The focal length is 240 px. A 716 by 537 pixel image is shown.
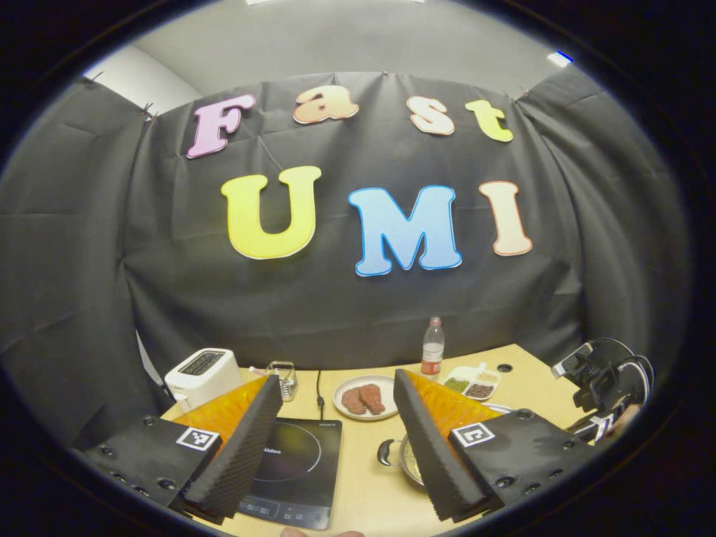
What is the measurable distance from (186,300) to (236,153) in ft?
2.14

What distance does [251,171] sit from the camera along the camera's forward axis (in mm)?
709

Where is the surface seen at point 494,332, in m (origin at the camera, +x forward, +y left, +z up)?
(0.774, -0.527, -0.269)

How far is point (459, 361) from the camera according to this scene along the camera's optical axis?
71.8 cm

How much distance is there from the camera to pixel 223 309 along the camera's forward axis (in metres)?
0.72

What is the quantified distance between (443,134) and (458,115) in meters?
0.18

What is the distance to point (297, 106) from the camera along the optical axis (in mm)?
724

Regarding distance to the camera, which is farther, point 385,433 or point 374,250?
point 374,250

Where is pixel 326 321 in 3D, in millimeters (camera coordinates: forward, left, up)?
(747, 100, -196)

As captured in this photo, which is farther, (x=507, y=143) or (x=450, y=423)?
(x=507, y=143)

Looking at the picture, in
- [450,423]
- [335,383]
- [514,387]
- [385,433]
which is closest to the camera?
[450,423]

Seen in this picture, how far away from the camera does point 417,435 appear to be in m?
0.08

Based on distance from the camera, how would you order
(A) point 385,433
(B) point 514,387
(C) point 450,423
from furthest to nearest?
(B) point 514,387 > (A) point 385,433 > (C) point 450,423

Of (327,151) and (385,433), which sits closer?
(385,433)

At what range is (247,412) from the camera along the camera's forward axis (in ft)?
0.28

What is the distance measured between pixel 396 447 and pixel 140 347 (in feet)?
3.52

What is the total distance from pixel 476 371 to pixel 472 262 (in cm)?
40.9

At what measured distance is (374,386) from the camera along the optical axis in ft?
1.98

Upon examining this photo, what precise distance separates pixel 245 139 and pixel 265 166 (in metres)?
0.18

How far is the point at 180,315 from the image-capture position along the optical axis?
0.70 m

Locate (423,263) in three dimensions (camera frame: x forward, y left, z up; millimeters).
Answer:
(755, -213, 18)

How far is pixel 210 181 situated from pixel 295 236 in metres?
0.42

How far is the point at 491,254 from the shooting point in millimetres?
759
